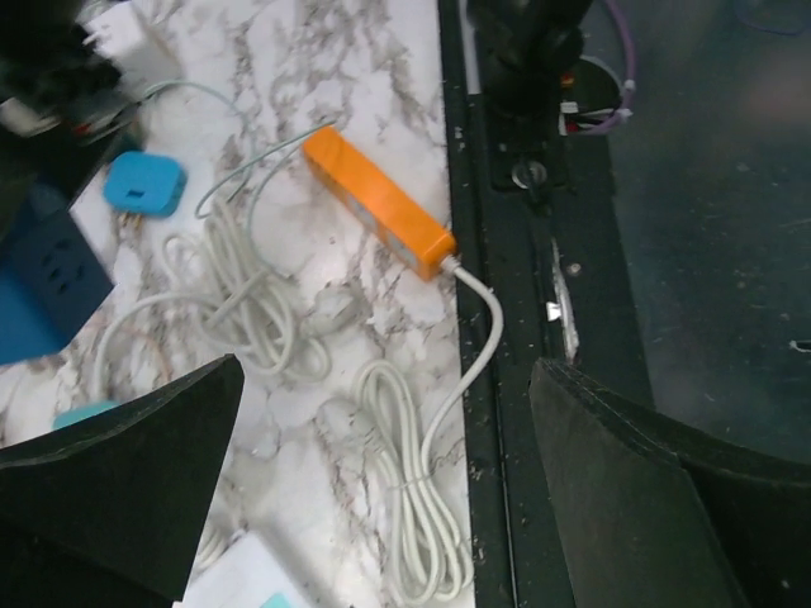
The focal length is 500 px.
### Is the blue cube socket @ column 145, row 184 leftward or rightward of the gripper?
Left

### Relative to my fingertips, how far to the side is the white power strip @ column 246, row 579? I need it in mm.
104 millimetres to the left

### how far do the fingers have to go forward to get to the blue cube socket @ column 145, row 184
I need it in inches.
~11.6 inches

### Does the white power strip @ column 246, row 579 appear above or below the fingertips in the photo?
Below

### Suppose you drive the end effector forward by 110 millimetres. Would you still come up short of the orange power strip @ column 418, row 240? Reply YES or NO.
YES

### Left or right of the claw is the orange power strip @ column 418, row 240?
Right

